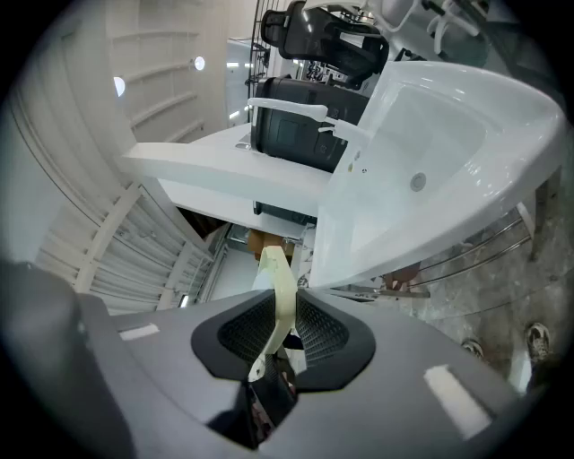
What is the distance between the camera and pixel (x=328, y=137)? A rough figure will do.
73 centimeters
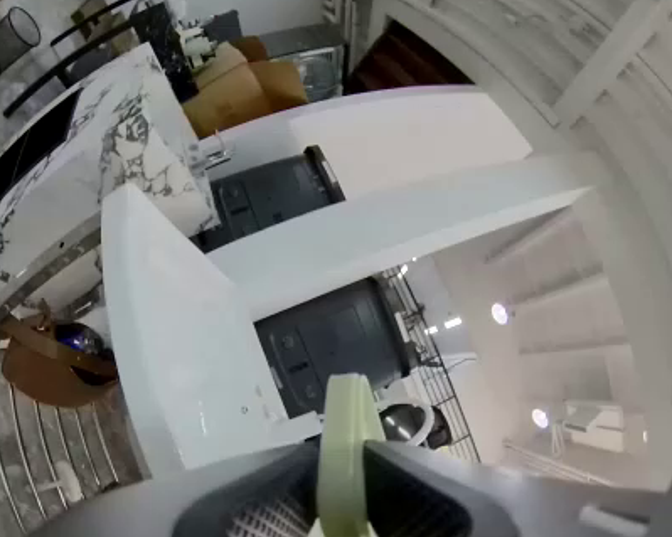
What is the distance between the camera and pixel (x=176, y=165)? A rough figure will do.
56 centimeters
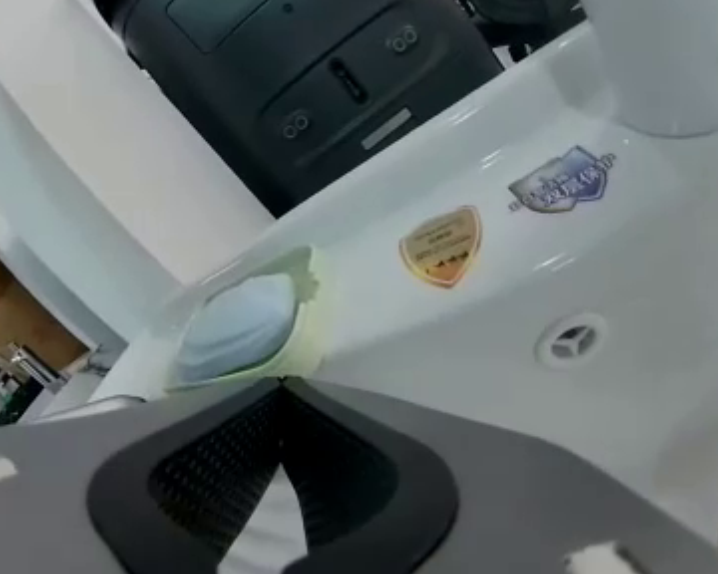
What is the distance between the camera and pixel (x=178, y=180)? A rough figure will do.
32 centimeters
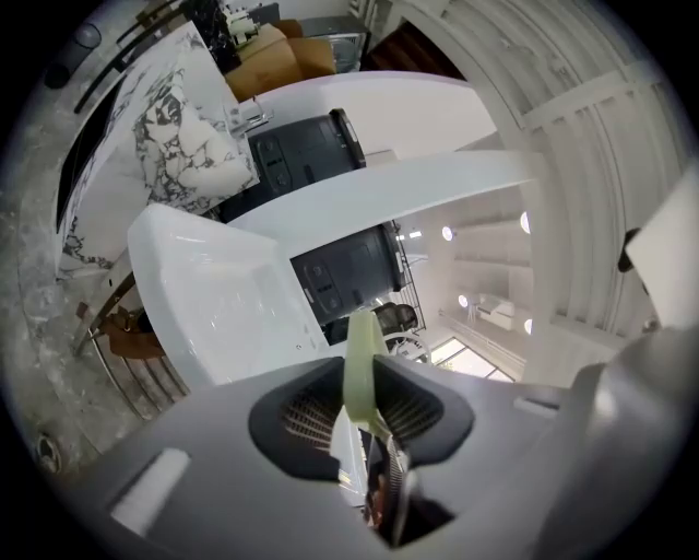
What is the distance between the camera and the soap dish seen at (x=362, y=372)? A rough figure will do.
10 centimeters
